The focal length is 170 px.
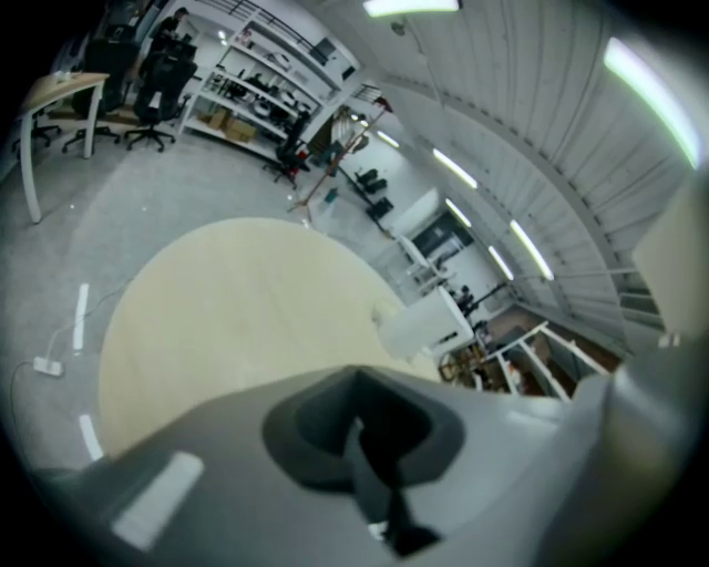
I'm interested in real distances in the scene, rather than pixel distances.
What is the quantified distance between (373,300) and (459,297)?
3.95m

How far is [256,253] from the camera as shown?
362 mm

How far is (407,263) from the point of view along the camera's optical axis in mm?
3886

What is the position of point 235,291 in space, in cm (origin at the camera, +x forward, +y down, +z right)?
(27.5, 1.6, -23.0)

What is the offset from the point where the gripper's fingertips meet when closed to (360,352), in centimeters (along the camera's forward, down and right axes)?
(31.6, 13.3, 0.3)

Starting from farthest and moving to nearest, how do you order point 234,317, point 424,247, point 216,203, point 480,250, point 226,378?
point 424,247, point 480,250, point 216,203, point 234,317, point 226,378

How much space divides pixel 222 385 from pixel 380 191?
534.0 cm

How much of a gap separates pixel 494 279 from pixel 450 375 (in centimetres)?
335.0

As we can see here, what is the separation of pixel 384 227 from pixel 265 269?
4.85 metres

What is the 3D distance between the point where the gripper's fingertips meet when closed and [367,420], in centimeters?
4.1

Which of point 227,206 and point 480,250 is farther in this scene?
point 480,250

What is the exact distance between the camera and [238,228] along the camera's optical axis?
353mm

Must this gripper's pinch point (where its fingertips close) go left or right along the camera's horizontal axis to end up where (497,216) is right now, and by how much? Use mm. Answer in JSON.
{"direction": "right", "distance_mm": 3111}

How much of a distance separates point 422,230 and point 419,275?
160.4cm

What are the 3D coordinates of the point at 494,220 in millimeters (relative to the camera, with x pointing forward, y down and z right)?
(3167, -1500, 3298)

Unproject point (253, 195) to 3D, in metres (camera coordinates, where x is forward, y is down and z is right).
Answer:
(1.716, -1.088, -1.276)

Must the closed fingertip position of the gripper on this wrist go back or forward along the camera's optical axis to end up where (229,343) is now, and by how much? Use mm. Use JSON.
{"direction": "forward", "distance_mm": 108}

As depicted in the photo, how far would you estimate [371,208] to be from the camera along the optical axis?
480.1 cm

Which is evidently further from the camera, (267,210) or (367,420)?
(267,210)

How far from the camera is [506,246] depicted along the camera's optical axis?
340.2 cm

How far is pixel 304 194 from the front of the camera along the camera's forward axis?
265.7 centimetres

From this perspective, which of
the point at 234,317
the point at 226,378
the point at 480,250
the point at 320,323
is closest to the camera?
the point at 226,378

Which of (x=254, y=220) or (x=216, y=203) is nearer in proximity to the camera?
(x=254, y=220)

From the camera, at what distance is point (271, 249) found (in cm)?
40.6

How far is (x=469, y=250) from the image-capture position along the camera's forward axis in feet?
14.22

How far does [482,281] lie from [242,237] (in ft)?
18.05

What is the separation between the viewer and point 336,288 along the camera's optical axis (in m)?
0.52
